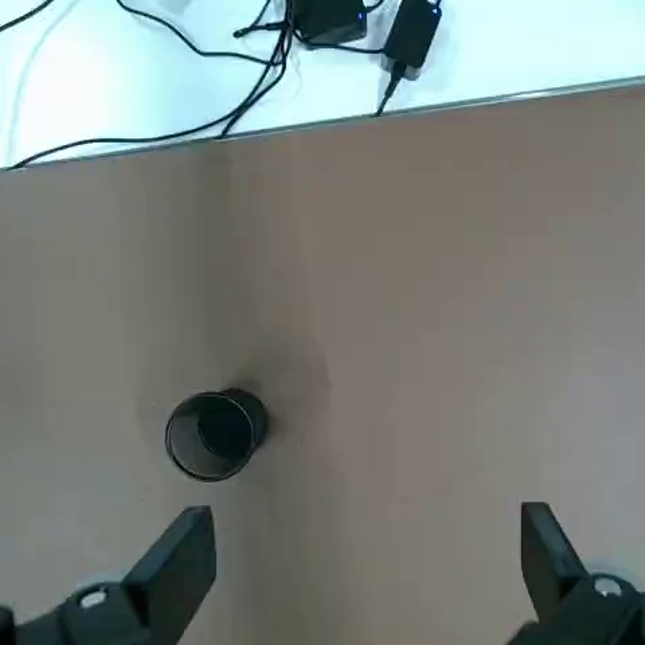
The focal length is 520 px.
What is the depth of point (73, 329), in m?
0.61
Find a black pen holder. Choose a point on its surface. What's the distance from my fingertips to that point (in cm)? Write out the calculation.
Where the fingertips would meet: at (372, 507), depth: about 15.6 cm
Black pen holder: at (215, 433), depth: about 61.1 cm
Forward = object depth - fingertip depth = 61.1 - 15.6 = 45.5 cm
Right of the fingertips: about -20.9 cm
Down from the fingertips: about 7.3 cm
Distance = sqrt(forward^2 + right^2 + down^2) = sqrt(45.5^2 + (-20.9)^2 + 7.3^2) = 50.6 cm
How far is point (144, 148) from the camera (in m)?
0.63
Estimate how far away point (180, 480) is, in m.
0.61
